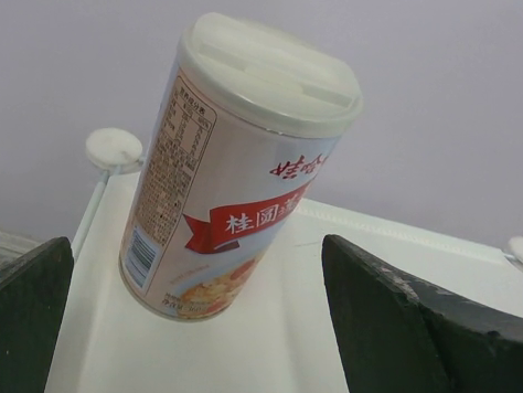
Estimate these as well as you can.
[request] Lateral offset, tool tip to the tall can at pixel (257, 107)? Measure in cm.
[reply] right: 1.9
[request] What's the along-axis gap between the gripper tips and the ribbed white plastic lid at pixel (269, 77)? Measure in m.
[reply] 0.034
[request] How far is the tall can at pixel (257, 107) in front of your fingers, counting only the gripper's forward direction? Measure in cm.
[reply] 2.0
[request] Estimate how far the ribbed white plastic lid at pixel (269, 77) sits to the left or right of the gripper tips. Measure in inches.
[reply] right: 1.0
